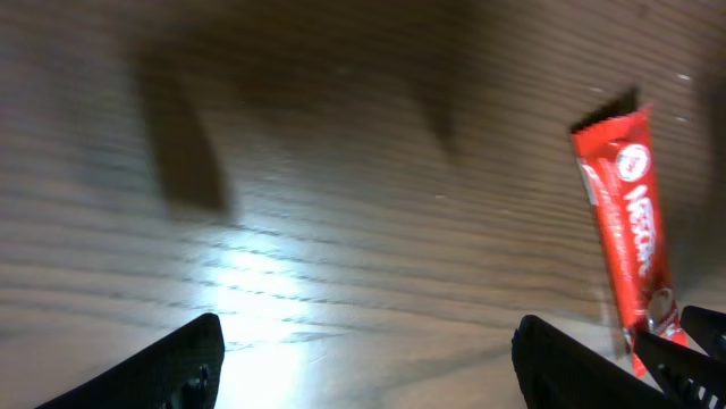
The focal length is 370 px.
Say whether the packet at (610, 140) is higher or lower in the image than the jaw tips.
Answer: higher
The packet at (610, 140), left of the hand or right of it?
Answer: right
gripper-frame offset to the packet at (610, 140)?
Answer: right: 10.1 centimetres / up: 3.0 centimetres / forward: 7.6 centimetres
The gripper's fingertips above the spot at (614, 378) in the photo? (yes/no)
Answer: yes
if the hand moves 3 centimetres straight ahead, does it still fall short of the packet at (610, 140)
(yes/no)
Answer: yes
